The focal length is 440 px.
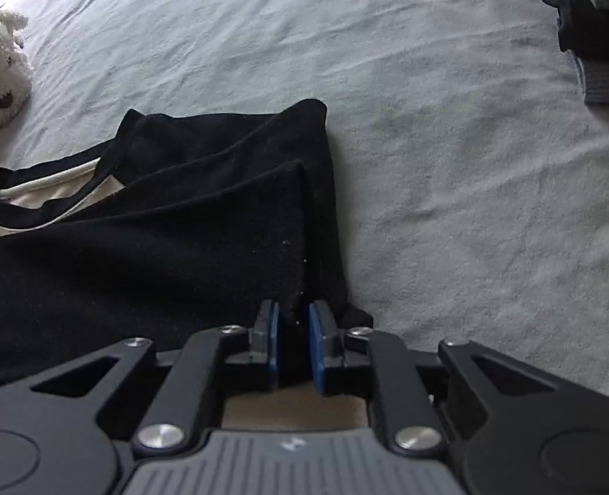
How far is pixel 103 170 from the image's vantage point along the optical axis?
0.883 ft

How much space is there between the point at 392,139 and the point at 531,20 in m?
0.156

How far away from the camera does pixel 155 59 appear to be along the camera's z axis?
35.6cm

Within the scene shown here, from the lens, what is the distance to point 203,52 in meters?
0.335

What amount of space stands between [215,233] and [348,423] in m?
0.110

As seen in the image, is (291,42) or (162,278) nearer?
(162,278)

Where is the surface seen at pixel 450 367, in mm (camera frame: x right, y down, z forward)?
(29, 24, 83)

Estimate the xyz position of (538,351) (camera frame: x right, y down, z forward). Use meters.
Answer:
(0.092, 0.043, 0.153)

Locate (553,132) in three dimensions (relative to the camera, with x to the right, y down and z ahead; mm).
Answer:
(136, -59, 205)

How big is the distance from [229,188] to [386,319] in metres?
0.102

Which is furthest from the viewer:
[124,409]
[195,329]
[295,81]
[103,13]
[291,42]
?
[103,13]

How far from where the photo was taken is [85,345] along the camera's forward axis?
191mm

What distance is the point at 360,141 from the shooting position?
23.7 cm

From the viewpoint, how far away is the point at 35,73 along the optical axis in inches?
17.20

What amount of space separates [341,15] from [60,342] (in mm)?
306

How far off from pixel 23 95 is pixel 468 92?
0.448 meters

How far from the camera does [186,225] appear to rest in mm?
217

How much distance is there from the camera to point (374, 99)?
0.252 metres

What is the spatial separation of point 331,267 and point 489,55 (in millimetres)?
179

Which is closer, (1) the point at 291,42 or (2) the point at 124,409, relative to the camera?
(2) the point at 124,409

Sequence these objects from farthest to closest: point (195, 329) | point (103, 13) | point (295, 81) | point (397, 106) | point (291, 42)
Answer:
1. point (103, 13)
2. point (291, 42)
3. point (295, 81)
4. point (397, 106)
5. point (195, 329)

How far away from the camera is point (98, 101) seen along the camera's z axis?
13.51 inches
